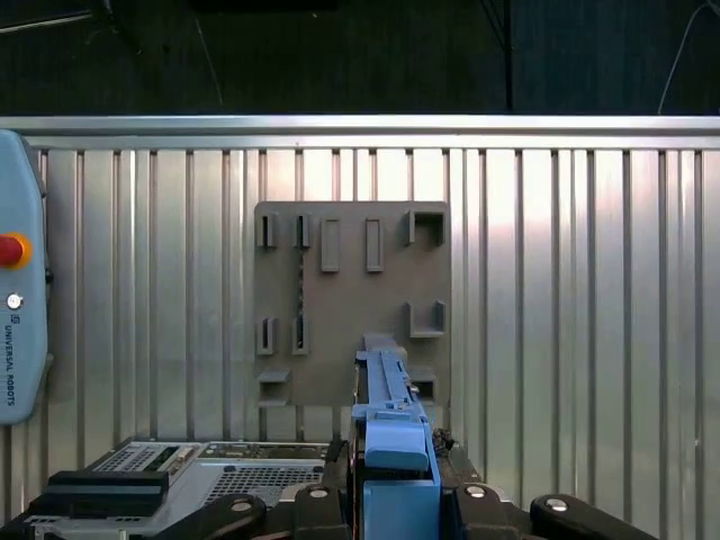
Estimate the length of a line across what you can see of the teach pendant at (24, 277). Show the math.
Real size ≈ 28.1 cm
Edges: (24, 140), (24, 420)
Size in the image = 420 - 140 = 280 px
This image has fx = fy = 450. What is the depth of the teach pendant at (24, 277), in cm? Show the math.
Distance from the camera = focal length * real size / size in the image = 450 * 28.1 / 280 = 45.2 cm
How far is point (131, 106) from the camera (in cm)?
129.8
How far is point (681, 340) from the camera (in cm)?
48.2
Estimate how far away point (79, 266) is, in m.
0.48
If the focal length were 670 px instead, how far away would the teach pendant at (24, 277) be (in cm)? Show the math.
Distance from the camera = focal length * real size / size in the image = 670 * 28.1 / 280 = 67.2 cm
